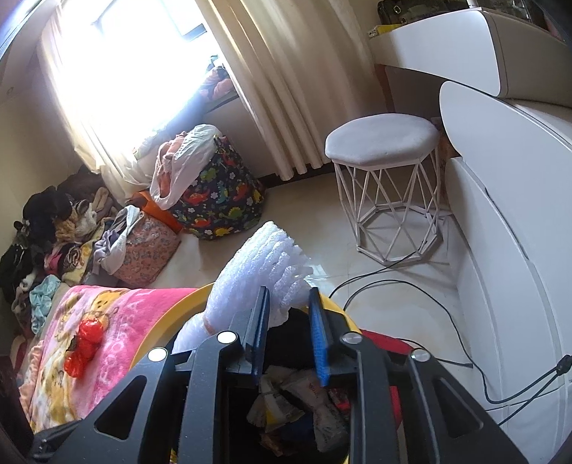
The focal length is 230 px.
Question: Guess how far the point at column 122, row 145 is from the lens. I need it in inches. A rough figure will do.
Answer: 52 in

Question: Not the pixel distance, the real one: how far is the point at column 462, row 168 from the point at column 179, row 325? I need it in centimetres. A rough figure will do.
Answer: 61 cm

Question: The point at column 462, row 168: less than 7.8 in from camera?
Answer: No

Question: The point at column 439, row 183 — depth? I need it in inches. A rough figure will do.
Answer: 22 in

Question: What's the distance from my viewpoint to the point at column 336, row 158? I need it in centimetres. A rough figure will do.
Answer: 59 cm

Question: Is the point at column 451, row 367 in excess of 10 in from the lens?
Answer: Yes

